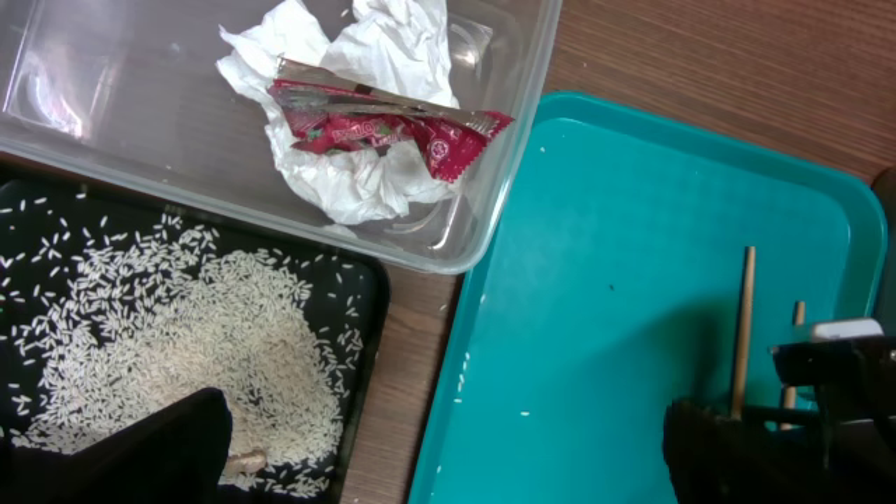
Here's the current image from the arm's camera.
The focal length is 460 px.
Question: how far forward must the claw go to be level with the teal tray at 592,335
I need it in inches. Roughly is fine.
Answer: The teal tray at 592,335: 8in.

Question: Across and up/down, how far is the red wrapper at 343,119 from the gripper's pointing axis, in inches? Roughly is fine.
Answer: Move the gripper 2in left and 1in up.

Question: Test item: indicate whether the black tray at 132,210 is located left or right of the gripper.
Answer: I'd say left.

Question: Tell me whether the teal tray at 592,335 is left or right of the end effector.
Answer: Right.

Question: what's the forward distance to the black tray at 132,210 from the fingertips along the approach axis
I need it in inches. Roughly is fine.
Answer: Looks like 8in.

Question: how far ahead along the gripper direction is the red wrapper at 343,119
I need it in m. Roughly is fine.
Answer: Roughly 0.19m ahead of the tips.

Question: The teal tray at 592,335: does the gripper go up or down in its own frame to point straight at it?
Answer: Shift down.

